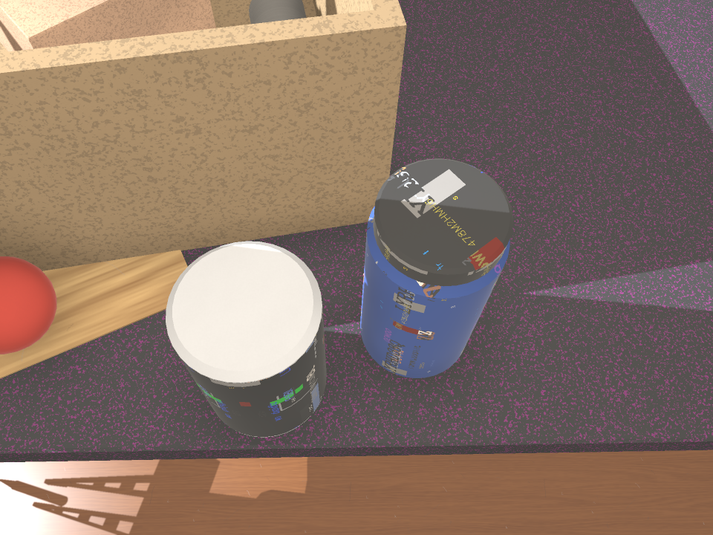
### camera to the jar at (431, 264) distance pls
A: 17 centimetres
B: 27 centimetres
B: 27 centimetres

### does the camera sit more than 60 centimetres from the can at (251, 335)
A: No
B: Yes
A: No

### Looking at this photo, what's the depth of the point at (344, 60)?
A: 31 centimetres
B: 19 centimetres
A: 31 centimetres

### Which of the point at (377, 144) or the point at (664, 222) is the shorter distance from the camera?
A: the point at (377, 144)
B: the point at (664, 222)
A: the point at (377, 144)

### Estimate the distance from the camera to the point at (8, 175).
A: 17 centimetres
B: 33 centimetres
B: 33 centimetres

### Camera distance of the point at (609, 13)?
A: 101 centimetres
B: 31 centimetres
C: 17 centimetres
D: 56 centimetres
D: 56 centimetres

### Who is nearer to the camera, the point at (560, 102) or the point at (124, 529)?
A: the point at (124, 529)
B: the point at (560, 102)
B: the point at (560, 102)

